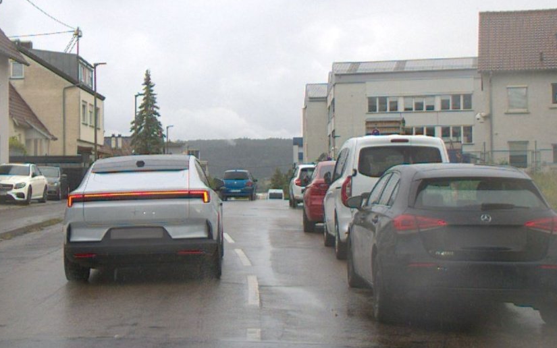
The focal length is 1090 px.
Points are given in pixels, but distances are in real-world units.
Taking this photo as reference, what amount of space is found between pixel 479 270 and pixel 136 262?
4339 mm

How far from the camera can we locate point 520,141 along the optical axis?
2581 inches

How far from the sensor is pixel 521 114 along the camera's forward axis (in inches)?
2583

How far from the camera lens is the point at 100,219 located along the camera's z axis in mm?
12502

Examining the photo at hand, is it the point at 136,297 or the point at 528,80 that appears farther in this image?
the point at 528,80

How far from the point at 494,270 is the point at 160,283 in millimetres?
4262

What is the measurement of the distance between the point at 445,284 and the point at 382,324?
664mm

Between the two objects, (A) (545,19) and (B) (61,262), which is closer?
(B) (61,262)

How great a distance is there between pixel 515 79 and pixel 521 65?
1.00m

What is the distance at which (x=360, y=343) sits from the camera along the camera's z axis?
9.16 metres

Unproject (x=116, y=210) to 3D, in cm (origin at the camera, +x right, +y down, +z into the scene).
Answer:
(-187, 40, 1250)

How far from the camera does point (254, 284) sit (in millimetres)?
13238

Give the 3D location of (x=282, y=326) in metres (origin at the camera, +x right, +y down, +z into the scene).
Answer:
(0.03, 1.31, 9.93)

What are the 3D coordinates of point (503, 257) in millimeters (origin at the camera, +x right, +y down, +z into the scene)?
(1960, 700, 9927)

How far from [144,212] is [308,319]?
2.92 meters

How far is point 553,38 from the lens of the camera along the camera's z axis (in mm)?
68231

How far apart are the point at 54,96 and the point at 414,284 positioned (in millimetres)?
59956

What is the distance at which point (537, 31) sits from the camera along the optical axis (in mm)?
69195

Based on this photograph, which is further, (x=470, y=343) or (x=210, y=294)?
(x=210, y=294)

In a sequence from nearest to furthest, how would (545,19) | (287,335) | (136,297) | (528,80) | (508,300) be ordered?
(287,335) < (508,300) < (136,297) < (528,80) < (545,19)

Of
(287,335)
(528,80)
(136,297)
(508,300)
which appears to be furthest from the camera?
(528,80)

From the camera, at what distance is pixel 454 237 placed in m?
9.86

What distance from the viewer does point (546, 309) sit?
34.1 feet
